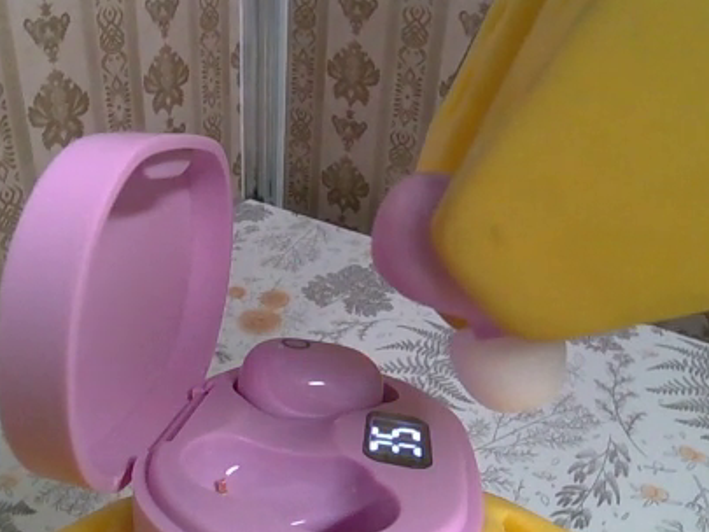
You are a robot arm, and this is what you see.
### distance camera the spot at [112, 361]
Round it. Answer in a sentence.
The range from the camera to the spot at [112, 361] is 8 centimetres.

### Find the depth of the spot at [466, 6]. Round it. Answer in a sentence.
The spot at [466, 6] has a depth from the camera of 69 centimetres.

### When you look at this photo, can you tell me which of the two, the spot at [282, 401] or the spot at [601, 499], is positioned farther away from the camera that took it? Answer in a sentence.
Of the spot at [282, 401] and the spot at [601, 499], the camera is farther from the spot at [601, 499].

